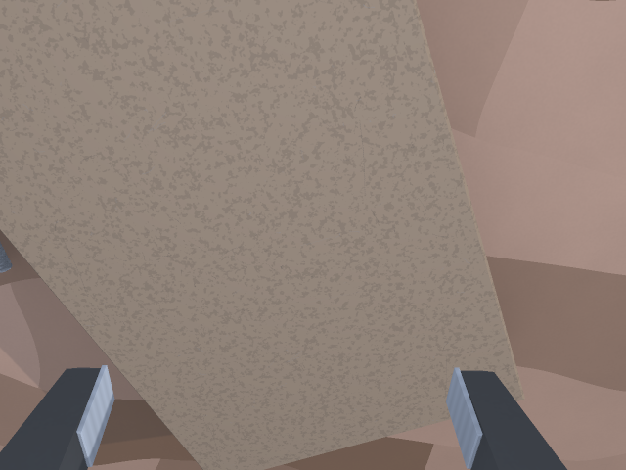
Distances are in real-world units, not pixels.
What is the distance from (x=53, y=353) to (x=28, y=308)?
0.022m

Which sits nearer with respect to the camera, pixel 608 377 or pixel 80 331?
pixel 80 331

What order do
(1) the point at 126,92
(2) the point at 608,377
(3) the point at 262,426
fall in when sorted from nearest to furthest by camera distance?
(1) the point at 126,92, (3) the point at 262,426, (2) the point at 608,377

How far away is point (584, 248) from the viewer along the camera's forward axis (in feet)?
0.600

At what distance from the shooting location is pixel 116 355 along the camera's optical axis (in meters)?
0.166

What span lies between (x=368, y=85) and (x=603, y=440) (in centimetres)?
20.2

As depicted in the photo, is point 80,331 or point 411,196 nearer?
point 411,196

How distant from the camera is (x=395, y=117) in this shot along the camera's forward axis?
0.128 meters

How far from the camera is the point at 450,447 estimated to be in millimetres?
238

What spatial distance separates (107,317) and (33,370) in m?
0.070

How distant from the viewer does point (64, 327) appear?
191mm

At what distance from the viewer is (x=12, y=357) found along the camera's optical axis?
0.198 meters

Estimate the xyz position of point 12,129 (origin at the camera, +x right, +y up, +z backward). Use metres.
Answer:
(-0.071, 0.025, -0.125)

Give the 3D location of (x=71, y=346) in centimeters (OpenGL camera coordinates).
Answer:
(-8.9, -4.1, -19.6)

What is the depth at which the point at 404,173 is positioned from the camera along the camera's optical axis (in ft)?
0.447

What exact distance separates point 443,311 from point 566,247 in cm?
5.3

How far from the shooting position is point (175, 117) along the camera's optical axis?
12.5 centimetres
